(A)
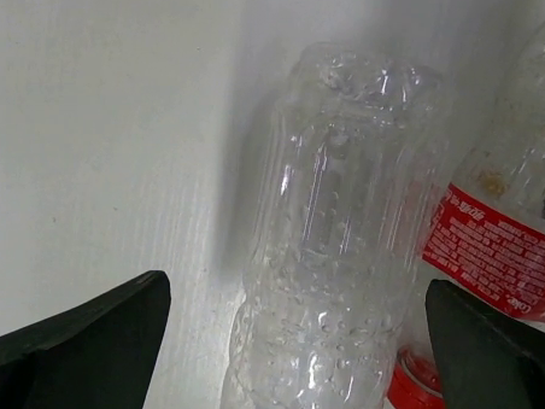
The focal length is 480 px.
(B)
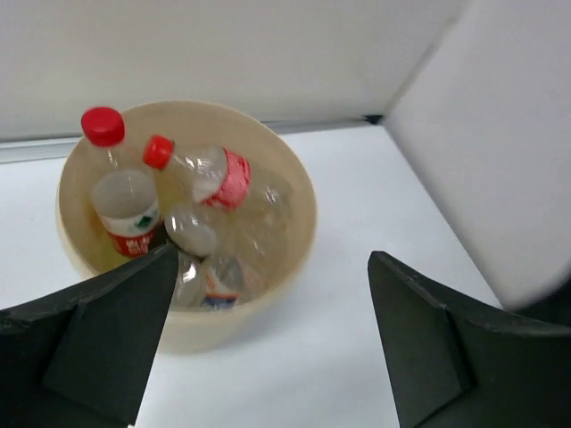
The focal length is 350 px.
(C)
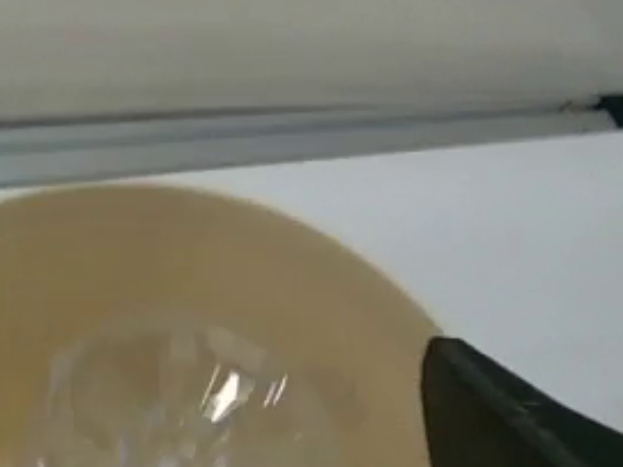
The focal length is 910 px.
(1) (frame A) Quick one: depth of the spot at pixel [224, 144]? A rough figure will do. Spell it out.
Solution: two hundred ten millimetres
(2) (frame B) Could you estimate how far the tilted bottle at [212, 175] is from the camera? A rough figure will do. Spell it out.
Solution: three hundred thirty-eight millimetres
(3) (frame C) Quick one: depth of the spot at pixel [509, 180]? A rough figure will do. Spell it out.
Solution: six hundred ninety-three millimetres
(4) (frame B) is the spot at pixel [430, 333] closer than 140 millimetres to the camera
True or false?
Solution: true
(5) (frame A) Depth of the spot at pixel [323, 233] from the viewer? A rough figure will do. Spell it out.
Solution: two hundred seven millimetres
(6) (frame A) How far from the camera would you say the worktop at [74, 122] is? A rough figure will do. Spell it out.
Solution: two hundred eighteen millimetres
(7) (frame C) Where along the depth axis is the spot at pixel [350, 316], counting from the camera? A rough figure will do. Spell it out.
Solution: two hundred ninety-nine millimetres
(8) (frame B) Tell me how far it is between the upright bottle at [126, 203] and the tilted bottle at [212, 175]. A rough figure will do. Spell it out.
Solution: ninety millimetres
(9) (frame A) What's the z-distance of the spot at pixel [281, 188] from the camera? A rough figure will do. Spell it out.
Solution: two hundred eight millimetres
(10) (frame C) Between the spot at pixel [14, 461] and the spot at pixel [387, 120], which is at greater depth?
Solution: the spot at pixel [387, 120]
